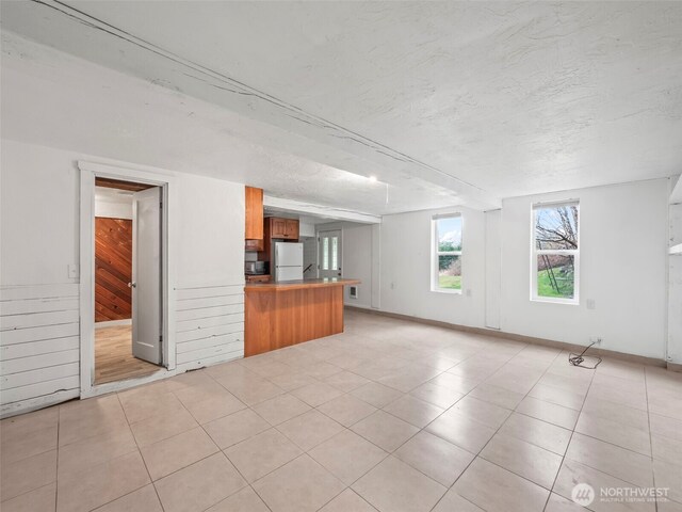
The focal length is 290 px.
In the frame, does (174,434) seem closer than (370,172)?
Yes

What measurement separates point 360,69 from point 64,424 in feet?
11.5

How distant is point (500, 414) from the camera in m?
2.56

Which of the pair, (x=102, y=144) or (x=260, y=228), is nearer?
(x=102, y=144)

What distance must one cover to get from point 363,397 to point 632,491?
191cm

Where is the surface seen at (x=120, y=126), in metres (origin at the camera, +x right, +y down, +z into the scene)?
(-1.72, -1.01, 2.24)

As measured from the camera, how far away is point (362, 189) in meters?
4.34

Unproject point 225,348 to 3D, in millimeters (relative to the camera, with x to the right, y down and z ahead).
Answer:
(-1541, 1229, 3826)

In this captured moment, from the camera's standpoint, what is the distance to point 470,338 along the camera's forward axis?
195 inches

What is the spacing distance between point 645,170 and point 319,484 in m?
4.61

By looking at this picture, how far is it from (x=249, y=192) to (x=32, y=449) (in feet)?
10.6

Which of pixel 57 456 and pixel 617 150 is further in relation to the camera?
pixel 617 150

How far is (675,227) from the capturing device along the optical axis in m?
3.55

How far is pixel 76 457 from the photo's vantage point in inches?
79.4

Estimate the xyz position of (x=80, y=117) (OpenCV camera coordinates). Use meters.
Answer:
(-1.91, -1.01, 2.10)

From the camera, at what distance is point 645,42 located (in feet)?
4.35

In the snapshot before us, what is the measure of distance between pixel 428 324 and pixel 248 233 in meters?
4.07

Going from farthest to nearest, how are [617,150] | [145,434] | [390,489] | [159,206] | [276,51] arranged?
[159,206] > [617,150] > [145,434] > [390,489] > [276,51]

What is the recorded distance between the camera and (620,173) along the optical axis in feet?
11.2

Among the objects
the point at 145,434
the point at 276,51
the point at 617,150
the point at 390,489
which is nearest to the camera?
the point at 276,51

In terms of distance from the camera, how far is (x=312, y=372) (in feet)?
11.3

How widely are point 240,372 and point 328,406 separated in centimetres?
137

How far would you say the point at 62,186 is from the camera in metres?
2.75
